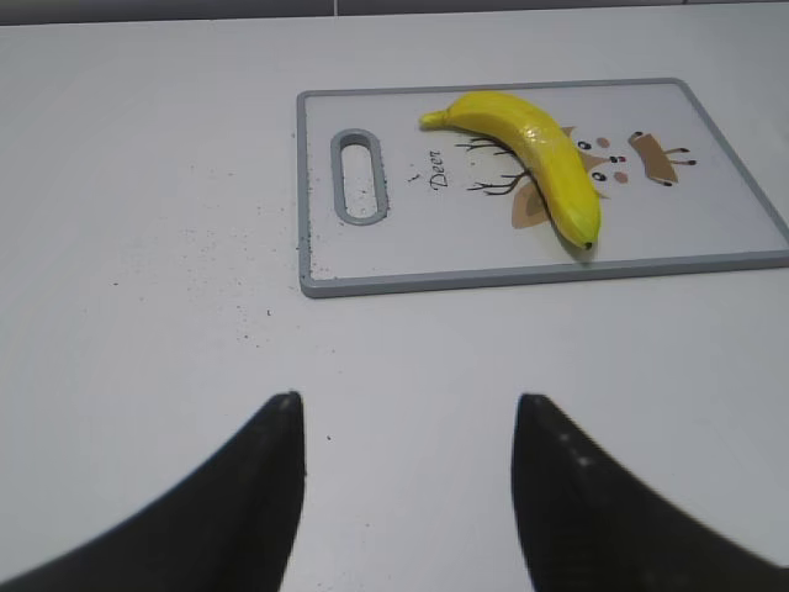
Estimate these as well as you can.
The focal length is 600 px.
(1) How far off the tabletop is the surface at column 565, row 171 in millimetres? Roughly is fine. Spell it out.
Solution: thirty-six millimetres
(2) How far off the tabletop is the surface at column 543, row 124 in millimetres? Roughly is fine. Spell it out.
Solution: thirty-eight millimetres
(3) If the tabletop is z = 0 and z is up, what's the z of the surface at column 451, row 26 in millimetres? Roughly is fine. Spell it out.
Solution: zero millimetres
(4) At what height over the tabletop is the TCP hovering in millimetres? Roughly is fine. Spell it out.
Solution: two hundred six millimetres
